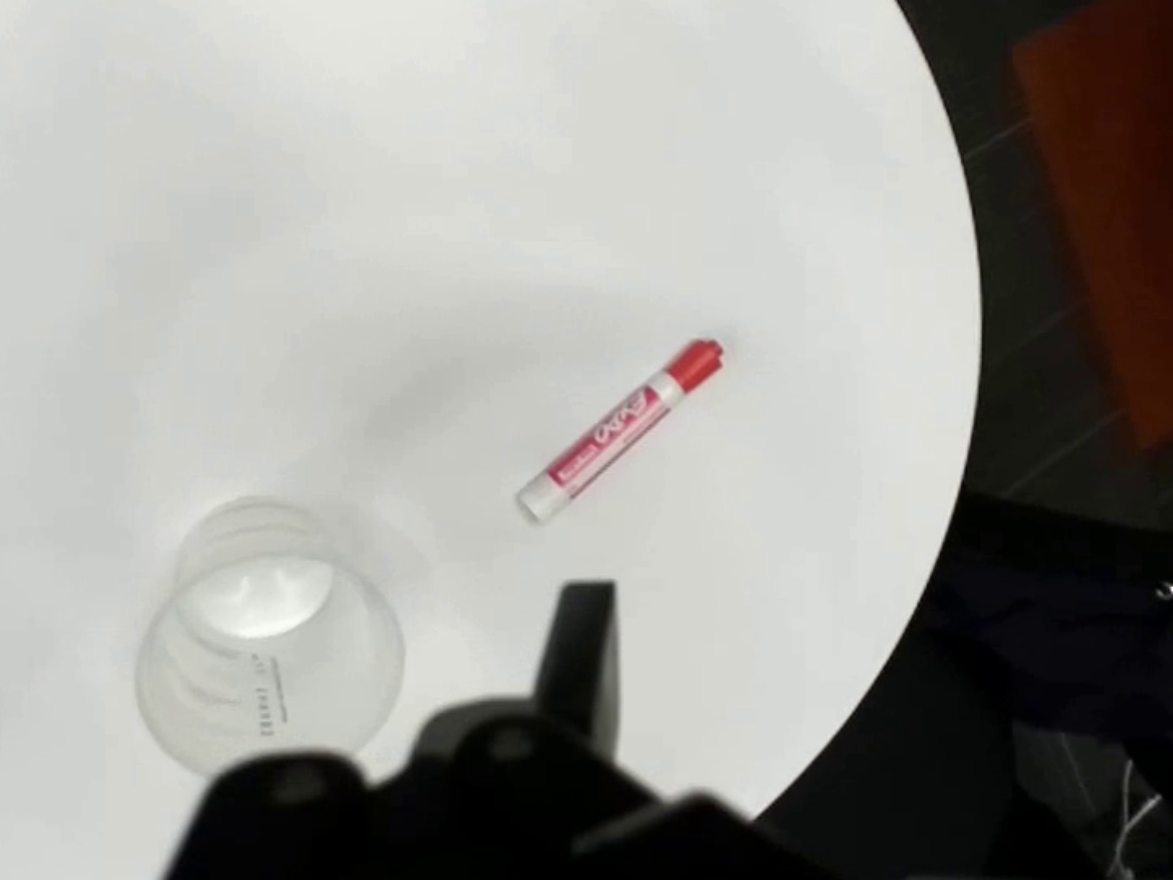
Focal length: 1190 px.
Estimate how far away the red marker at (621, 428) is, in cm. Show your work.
True span ≈ 11.9 cm
Endpoints: (526, 513), (718, 343)
Apparent span = √((718 - 526)² + (513 - 343)²) = 256 px
Depth = focal length · true span / apparent span = 1190 · 11.9 / 256 = 55.3 cm
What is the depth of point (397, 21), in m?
0.483
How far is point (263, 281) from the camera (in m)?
0.490
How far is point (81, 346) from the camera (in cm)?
47.2
